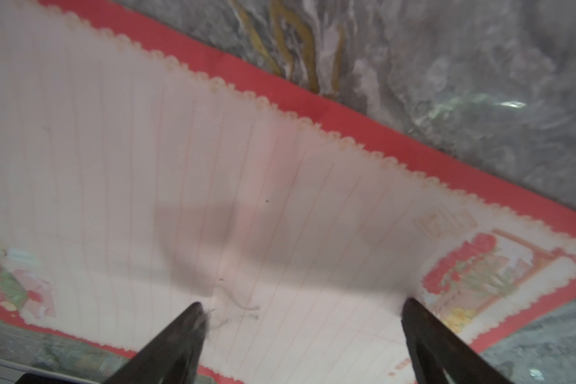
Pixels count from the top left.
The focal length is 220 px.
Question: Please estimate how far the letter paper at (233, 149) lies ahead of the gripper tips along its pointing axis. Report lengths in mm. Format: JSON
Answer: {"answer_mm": 6}

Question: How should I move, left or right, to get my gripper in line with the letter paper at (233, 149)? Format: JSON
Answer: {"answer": "left"}

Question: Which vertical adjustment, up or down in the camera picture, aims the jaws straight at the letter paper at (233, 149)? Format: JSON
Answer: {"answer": "up"}

